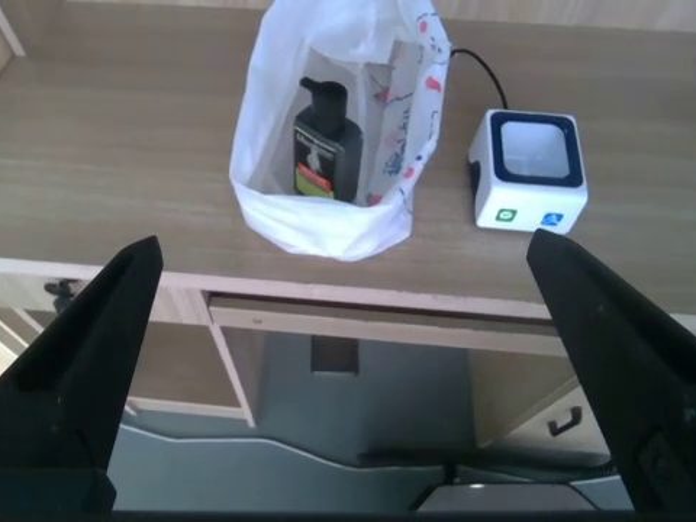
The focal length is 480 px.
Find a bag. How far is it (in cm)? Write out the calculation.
Location: (334, 218)
Edges: (240, 109), (438, 138)
Size in pixels = √((438 - 240)² + (138 - 109)²) = 200 px
True size ≈ 17.3 cm
Distance from the camera = focal length · true size / size in pixels = 480 · 17.3 / 200 = 41.5 cm
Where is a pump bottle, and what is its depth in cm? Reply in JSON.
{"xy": [325, 142], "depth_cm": 41.3}
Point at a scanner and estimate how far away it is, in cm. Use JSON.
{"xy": [532, 171], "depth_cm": 44.4}
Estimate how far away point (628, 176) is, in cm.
51.7
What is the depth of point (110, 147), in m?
0.543
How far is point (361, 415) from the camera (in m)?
1.061
